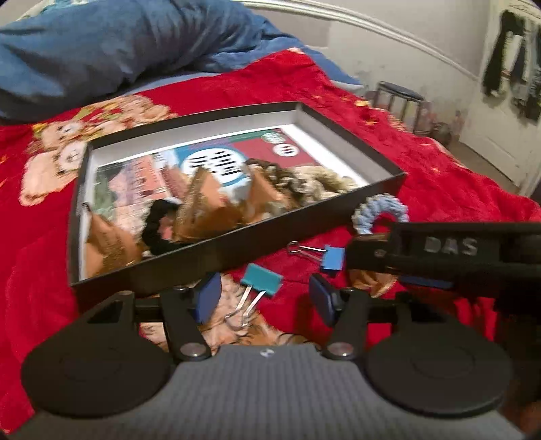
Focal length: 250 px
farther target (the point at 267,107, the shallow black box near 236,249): the point at 267,107
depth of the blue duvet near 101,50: 38.3 cm
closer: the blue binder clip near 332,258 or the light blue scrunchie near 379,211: the blue binder clip
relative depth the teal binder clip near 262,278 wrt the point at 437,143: -23.3 cm
